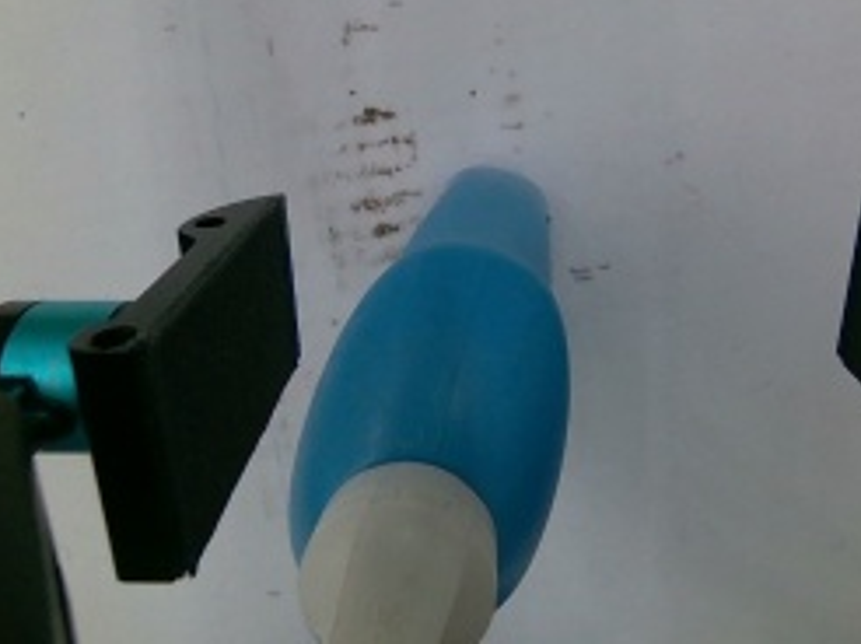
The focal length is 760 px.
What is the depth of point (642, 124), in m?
0.298
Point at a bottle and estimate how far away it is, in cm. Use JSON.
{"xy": [435, 428], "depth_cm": 14.0}
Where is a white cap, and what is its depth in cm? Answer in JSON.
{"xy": [397, 579], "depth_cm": 11.9}
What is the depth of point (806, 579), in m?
0.333
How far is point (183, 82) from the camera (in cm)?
29.9
